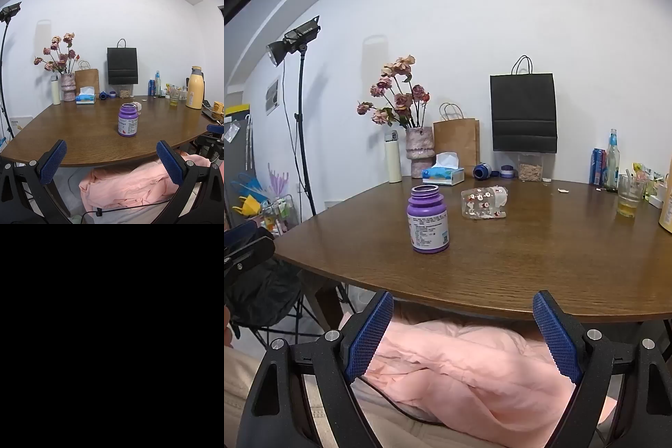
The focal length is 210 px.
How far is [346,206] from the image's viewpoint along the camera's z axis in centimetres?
64.4

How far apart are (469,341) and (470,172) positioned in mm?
754

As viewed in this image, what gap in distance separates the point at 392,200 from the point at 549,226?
462 millimetres

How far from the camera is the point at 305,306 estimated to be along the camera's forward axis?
1041 millimetres

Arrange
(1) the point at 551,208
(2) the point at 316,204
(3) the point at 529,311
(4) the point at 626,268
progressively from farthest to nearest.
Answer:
1. (2) the point at 316,204
2. (1) the point at 551,208
3. (4) the point at 626,268
4. (3) the point at 529,311

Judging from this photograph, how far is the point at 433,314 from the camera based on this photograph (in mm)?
354

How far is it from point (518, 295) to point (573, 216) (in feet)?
1.064

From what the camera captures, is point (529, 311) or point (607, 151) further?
point (607, 151)

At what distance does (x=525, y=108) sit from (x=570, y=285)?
69.0 cm

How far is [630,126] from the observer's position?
0.594 m

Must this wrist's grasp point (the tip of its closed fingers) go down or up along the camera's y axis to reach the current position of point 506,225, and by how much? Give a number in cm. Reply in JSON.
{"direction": "up", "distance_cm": 4.0}

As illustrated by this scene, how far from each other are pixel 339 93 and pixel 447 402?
1.520m

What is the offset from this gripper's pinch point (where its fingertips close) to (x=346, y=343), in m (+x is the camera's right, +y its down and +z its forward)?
(-0.050, 0.001, -0.063)

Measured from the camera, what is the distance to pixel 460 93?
83.4 cm

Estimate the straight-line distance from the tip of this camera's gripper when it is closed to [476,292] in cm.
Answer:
12.3

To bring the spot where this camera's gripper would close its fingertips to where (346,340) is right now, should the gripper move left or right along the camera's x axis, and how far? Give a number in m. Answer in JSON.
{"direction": "left", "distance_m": 0.051}

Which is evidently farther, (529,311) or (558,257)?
(558,257)

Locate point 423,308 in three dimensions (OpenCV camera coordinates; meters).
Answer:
(-0.050, 0.162, 0.382)

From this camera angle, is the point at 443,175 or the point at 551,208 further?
the point at 443,175

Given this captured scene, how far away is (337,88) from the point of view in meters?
1.021

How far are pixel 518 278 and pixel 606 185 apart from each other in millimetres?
772

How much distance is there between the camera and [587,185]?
739 millimetres

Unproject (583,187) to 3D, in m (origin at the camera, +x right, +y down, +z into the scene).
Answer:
(0.544, -0.158, 0.719)

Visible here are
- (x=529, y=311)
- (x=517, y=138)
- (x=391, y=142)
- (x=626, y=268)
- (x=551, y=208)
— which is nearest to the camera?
(x=529, y=311)

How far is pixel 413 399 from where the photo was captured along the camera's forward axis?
21.8 cm

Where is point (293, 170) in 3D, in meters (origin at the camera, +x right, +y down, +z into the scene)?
(-1.365, -0.483, 1.446)

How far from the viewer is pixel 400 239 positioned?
38.7cm
